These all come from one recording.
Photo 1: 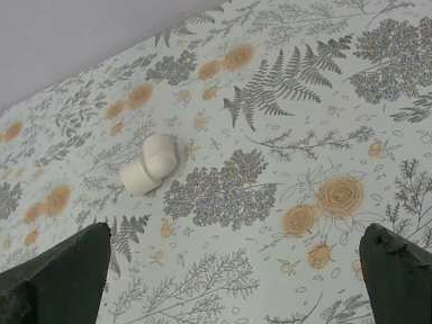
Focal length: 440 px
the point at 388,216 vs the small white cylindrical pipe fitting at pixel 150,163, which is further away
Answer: the small white cylindrical pipe fitting at pixel 150,163
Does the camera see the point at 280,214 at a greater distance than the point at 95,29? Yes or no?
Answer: no
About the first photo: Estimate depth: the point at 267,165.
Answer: 42.7 centimeters
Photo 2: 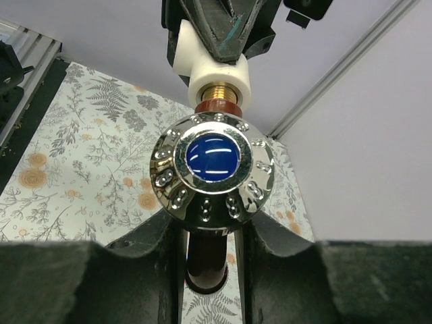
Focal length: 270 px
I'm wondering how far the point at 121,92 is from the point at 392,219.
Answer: 70.7 centimeters
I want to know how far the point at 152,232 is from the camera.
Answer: 8.6 centimeters
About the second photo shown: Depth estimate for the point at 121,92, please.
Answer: 68.0 centimeters
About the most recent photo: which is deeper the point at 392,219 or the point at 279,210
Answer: the point at 279,210
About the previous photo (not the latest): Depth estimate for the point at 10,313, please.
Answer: 8.7 centimeters
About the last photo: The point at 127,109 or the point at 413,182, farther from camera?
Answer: the point at 127,109
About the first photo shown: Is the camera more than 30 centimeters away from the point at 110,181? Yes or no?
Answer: yes
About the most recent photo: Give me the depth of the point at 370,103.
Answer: 68.3 centimeters
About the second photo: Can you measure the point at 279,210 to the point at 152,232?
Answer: 67.3 centimeters
